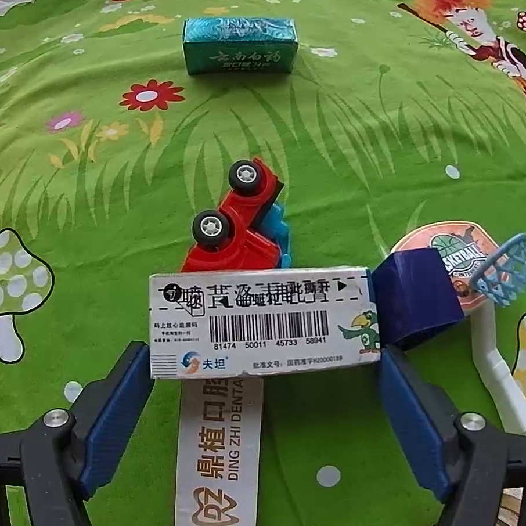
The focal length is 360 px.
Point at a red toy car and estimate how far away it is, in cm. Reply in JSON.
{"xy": [240, 222], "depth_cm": 13.3}
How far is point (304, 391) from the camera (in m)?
0.138
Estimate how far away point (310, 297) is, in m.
0.113
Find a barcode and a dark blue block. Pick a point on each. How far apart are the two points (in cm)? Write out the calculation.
Barcode: pixel (260, 323), depth ≈ 10.8 cm
Dark blue block: pixel (417, 303), depth ≈ 10.7 cm
Difference across the image ≈ 5.1 cm
Depth difference = 10.8 - 10.7 = 0.1 cm
Distance = √(difference across the image² + depth difference²) = √(5.1² + 0.1²) = 5.1 cm
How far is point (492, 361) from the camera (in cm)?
13.6
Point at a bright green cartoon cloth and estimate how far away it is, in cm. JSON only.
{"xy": [385, 140], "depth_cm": 19.6}
